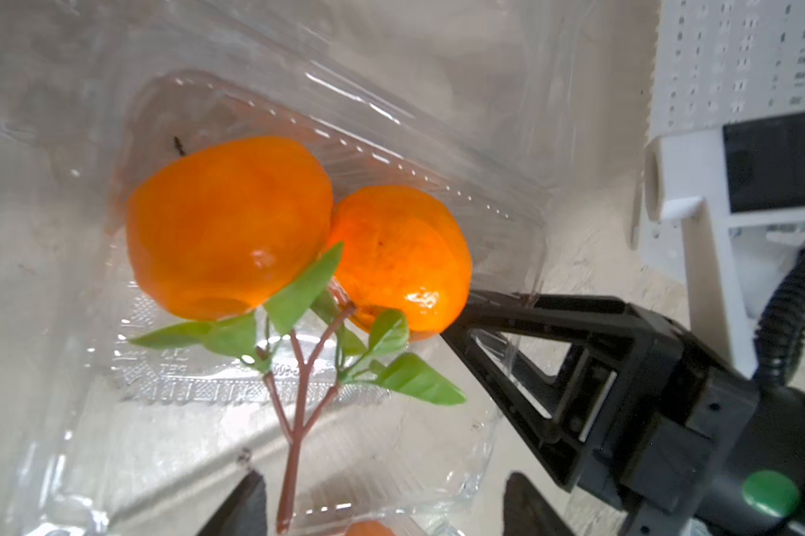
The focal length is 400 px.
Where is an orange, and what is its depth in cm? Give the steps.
Position in the image: (230, 217)
Edge pixels: (129, 255), (332, 203)
Size in the image = sqrt((332 - 129)**2 + (255 - 203)**2) = 210 px
Real size ~ 5.6 cm
Distance = focal length * real size / size in the image = 400 * 5.6 / 210 = 10.7 cm
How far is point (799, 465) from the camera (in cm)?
13.6
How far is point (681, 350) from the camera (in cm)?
13.6
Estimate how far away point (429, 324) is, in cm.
14.1
